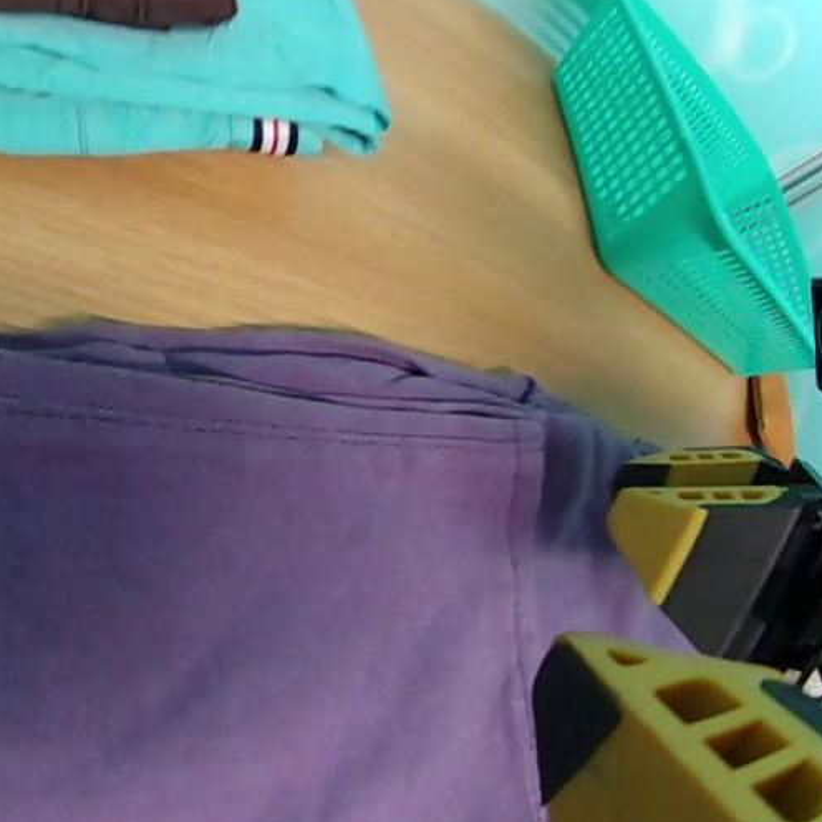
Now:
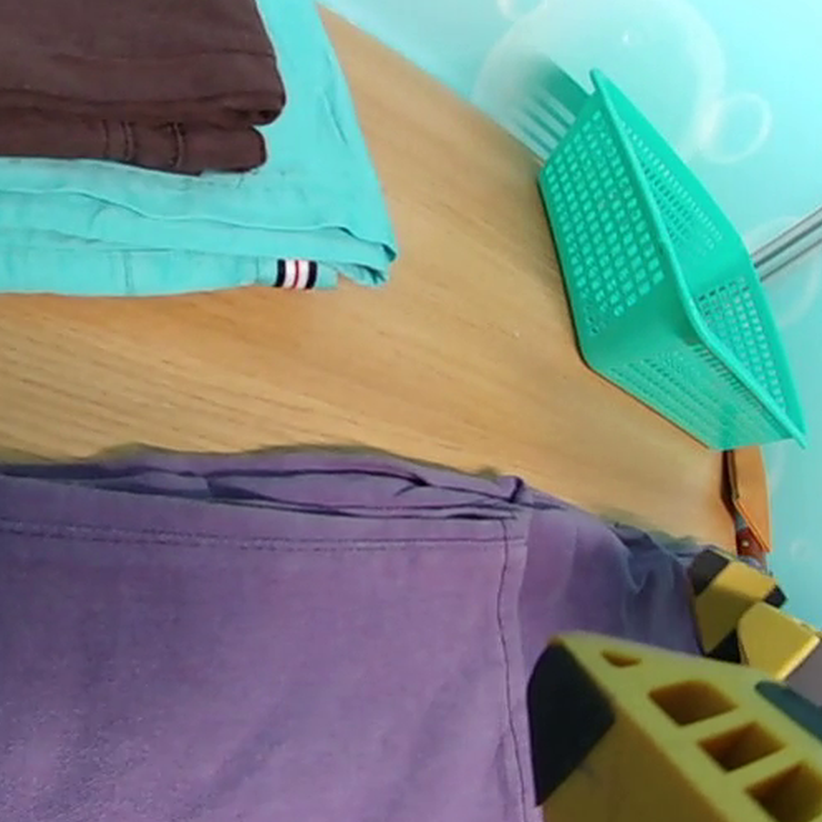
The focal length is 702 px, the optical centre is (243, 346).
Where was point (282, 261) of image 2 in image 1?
[258, 120]
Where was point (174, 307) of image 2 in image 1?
[138, 171]
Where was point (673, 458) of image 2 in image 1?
[697, 379]
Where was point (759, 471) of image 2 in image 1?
[784, 401]
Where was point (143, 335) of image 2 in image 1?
[100, 199]
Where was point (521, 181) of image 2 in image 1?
[534, 79]
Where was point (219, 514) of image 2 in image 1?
[174, 390]
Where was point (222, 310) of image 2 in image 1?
[193, 177]
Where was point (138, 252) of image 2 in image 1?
[93, 107]
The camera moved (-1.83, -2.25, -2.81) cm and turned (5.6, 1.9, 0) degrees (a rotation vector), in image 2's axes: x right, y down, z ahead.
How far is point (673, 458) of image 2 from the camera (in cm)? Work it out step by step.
Same point in image 1: (697, 379)
Lens distortion: too large to triangulate
Depth by eye ≈ 48.5 cm
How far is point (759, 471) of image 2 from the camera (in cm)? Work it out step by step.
Same point in image 1: (784, 401)
Lens distortion: too large to triangulate
Depth by eye ≈ 59.0 cm
